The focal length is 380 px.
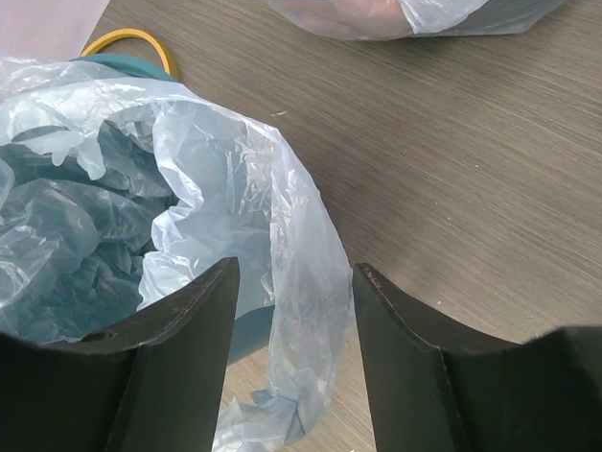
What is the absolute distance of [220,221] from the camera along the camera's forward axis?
0.18 meters

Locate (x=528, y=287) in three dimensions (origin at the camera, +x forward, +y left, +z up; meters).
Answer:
(0.373, -0.228, -0.061)

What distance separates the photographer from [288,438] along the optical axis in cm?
17.4

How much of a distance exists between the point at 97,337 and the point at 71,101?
160 mm

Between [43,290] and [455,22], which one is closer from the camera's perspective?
[455,22]

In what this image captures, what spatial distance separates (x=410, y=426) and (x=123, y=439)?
5.5 centimetres

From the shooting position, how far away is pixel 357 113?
0.46 metres

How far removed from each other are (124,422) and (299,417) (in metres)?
0.13

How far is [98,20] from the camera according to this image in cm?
66.2

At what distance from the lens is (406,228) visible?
42.4 cm

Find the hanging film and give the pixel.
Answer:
(304, 283)

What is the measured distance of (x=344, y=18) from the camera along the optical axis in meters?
0.32

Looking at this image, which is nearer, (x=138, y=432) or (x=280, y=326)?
(x=138, y=432)

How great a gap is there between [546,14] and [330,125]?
25.4 cm

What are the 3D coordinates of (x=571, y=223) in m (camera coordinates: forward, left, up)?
(0.366, -0.267, 0.003)

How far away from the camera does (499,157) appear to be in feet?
1.30

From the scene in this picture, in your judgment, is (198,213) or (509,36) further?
(509,36)

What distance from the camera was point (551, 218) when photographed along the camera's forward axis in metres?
0.37
